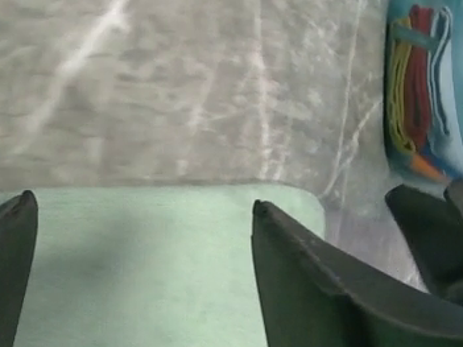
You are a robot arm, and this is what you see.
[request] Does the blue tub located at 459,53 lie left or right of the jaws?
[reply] Confirmed: right.
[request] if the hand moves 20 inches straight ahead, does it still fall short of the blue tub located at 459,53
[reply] Nope.
